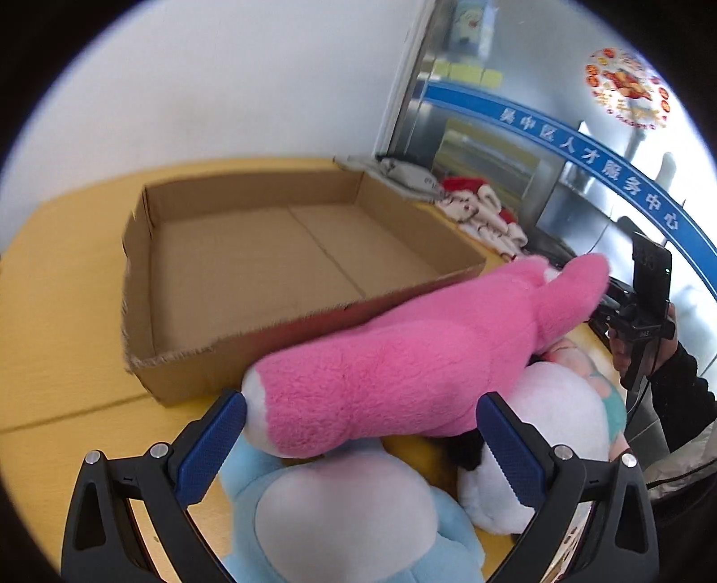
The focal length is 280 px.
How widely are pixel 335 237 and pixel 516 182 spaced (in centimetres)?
67.2

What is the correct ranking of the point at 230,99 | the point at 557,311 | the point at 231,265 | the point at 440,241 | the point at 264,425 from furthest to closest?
the point at 230,99 → the point at 440,241 → the point at 231,265 → the point at 557,311 → the point at 264,425

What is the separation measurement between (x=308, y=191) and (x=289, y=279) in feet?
0.748

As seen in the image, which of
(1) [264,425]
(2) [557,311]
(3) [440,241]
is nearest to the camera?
(1) [264,425]

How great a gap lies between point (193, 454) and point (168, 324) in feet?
0.755

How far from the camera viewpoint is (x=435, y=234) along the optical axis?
1.418ft

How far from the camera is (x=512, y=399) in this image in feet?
0.617

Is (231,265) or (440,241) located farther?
(440,241)

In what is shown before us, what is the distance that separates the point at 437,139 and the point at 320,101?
435mm

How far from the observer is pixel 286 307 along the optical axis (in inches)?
12.19

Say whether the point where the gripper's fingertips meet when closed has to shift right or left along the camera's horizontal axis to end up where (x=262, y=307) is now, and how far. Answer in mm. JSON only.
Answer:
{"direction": "left", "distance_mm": 108}

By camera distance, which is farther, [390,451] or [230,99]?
[230,99]

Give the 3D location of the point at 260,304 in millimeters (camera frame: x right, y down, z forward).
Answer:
(-111, -5, 300)

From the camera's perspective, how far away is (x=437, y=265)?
0.446 metres

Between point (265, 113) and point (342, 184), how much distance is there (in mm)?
499

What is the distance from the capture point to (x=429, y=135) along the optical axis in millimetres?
844

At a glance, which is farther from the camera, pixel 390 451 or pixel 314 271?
pixel 314 271

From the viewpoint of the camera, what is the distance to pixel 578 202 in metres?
0.592

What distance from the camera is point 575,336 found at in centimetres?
45.1

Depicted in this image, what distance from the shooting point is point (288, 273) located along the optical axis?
34.9 centimetres

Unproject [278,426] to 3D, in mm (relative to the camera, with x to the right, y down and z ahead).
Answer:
(-39, 57, 122)

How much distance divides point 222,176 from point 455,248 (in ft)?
1.281

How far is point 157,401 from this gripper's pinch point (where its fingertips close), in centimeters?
18.3

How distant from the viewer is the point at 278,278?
1.108 ft

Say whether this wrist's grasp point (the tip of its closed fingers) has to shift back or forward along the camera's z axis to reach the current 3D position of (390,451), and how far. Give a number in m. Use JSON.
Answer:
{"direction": "forward", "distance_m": 0.091}

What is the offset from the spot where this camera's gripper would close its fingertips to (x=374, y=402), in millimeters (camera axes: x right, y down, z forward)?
(8, 15, 10)

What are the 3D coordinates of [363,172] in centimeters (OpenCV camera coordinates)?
(0.8, -27.2, 50.7)
